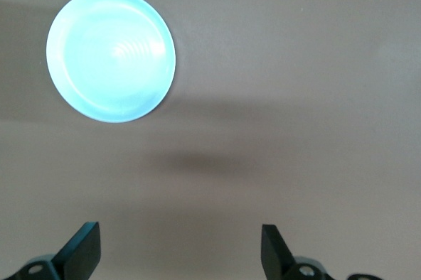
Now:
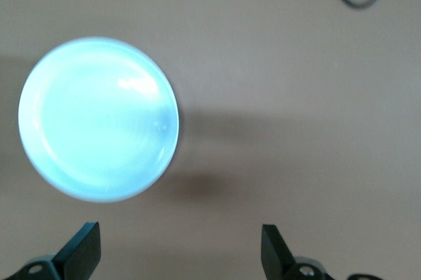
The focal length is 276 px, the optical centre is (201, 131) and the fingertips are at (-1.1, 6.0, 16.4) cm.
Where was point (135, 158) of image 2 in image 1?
[141, 89]
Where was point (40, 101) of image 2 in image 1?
[63, 42]
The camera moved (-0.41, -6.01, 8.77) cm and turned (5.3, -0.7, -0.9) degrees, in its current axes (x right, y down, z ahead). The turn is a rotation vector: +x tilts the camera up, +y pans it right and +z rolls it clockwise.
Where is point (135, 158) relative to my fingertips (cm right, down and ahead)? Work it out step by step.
In image 1: (141, 89)
Lens distortion: small
Without the rotation = (141, 89) rotated by (-5.3, 0.7, 0.9) degrees = (146, 114)
Shift in y = 114 - 158 = -44 px
Pixels from centre = 114 - 131 = -17 px
Depth = (focal length * move down - pixels from centre * move ahead) / shift = (276 * (-6.01) - (-17) * 8.77) / (-44) = (-1658.76 - (-149.09)) / (-44) = -1509.67 / (-44) = 34.3 cm
Right of the camera = (x - centre x) * depth / focal length = (135 - 201) * 34.3 / 276 = -8.2 cm
Down from the camera = (y - centre y) * depth / focal length = (158 - 131) * 34.3 / 276 = 3.4 cm
From the fingertips = (right, down, depth) - fingertips = (-8.2, 3.4, 34.3) - (-1.1, 6.0, 16.4) = (-7.1, -2.6, 17.9) cm
Between the fingers? no
